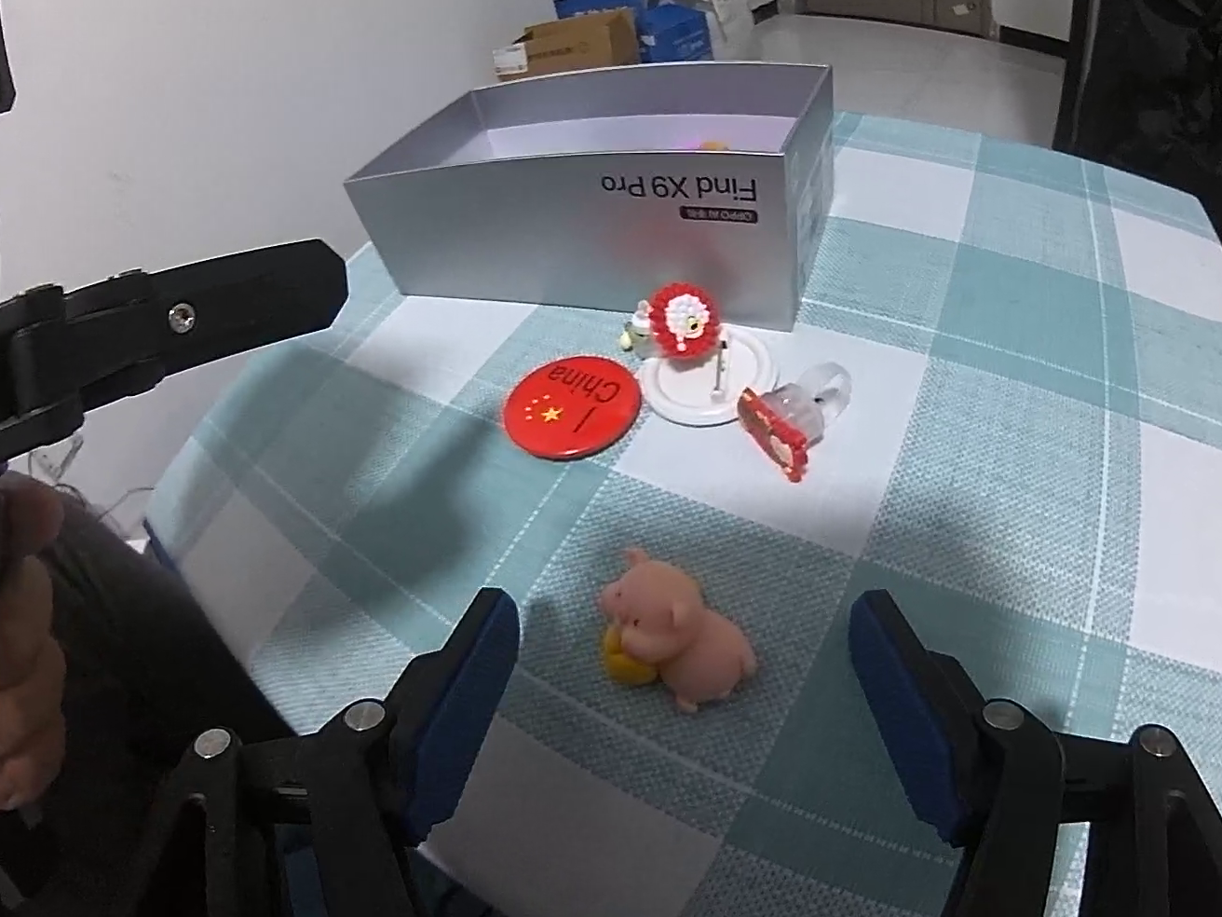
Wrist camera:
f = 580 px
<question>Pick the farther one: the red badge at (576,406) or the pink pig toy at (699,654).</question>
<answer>Of the red badge at (576,406) and the pink pig toy at (699,654), the one sitting further away is the red badge.</answer>
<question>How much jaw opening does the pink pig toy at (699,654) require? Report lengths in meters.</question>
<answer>The breadth of the pink pig toy at (699,654) is about 0.018 meters.</answer>
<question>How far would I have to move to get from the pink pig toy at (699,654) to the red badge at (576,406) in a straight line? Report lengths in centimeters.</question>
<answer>Taking depth into account, the pink pig toy at (699,654) and the red badge at (576,406) are 8.6 centimeters apart.</answer>
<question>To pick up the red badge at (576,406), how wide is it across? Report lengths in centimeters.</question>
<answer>Edge to edge, the red badge at (576,406) spans 4.2 centimeters.</answer>
